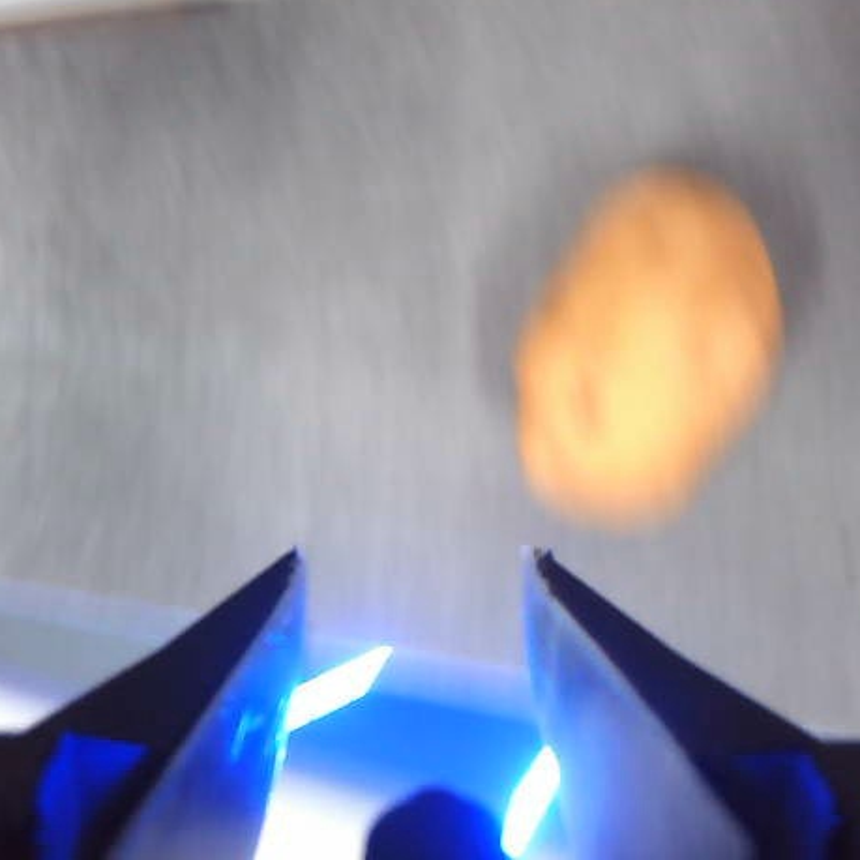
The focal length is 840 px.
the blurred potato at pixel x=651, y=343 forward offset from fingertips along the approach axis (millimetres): 104
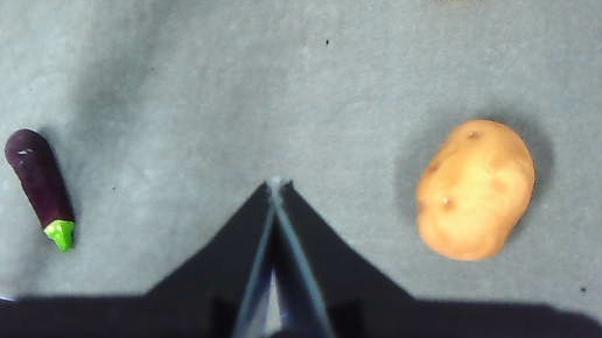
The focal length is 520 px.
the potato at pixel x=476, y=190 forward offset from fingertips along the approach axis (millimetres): 163
